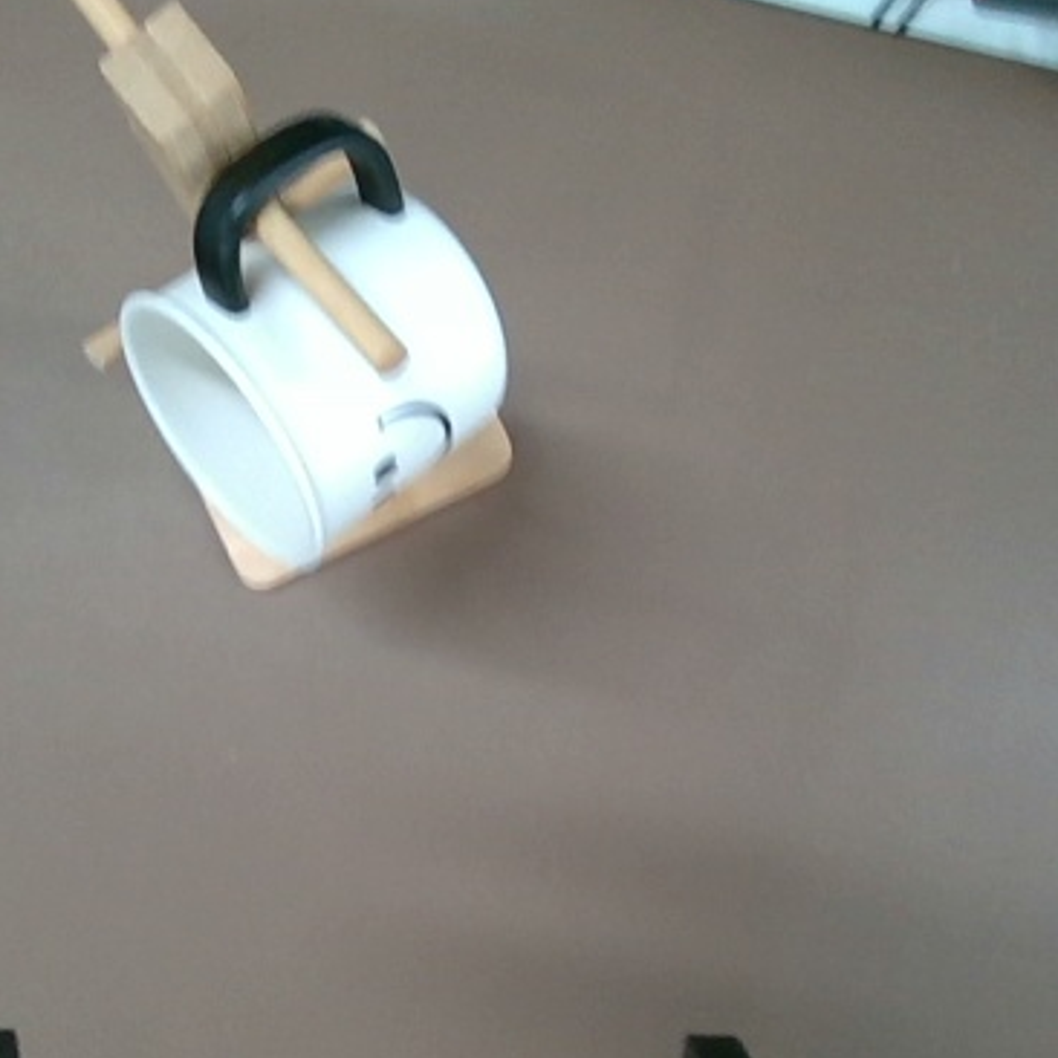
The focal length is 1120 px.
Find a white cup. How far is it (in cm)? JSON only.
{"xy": [293, 440], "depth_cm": 31.1}
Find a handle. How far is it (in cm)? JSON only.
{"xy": [250, 183], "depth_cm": 28.7}
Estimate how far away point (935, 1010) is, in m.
0.603
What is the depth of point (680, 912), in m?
0.607
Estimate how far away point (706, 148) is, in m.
0.602
